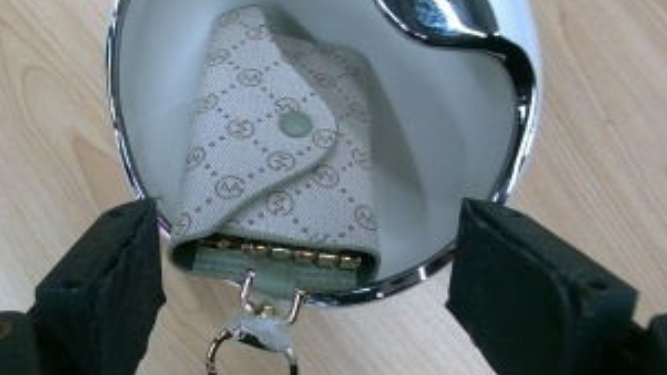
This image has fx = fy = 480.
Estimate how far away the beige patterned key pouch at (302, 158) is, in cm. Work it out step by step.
Actual size ≈ 5.8 cm
Endpoints: (192, 136), (368, 172)
Size in pixels = √((368 - 192)² + (172 - 136)²) = 180 px
Distance = focal length · actual size / size in pixels = 480 · 5.8 / 180 = 15.5 cm
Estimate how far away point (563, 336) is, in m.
0.066
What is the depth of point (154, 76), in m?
0.170
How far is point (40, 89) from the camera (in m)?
0.231
